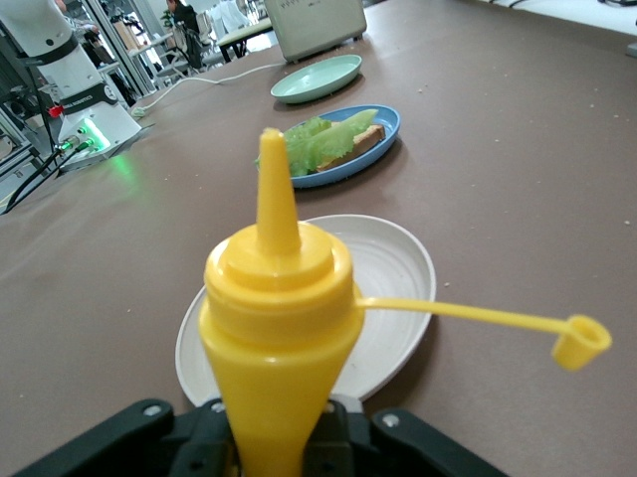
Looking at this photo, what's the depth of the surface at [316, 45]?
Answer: ~42.6 in
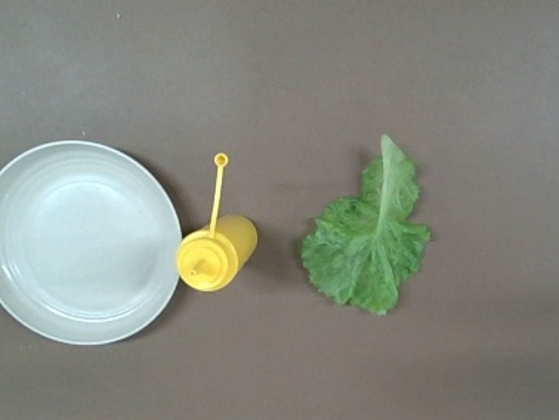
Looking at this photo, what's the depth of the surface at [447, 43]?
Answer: ~21.5 in
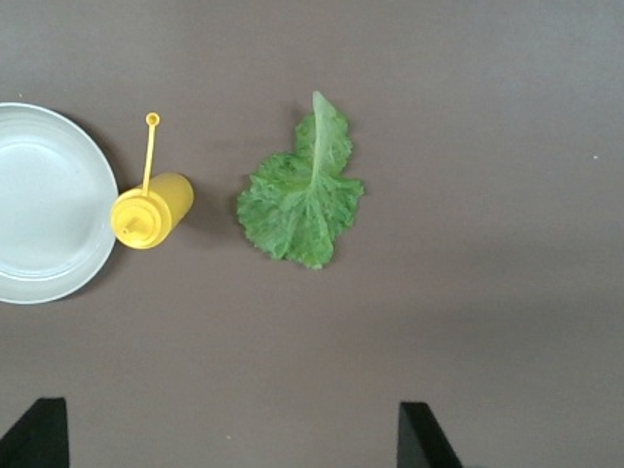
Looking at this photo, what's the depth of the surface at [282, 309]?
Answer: ~23.5 in
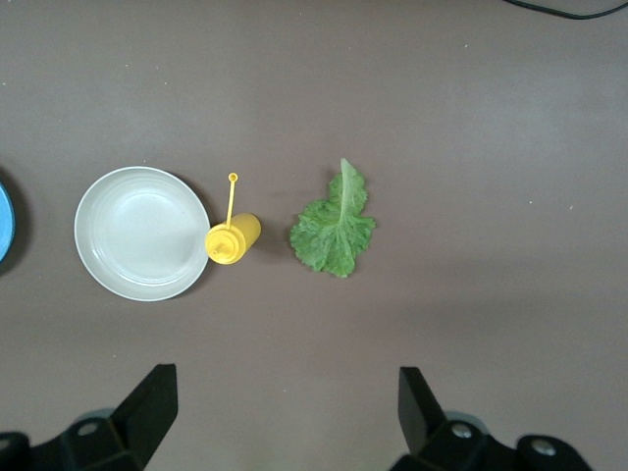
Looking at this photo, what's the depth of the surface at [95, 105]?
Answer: ~21.3 in
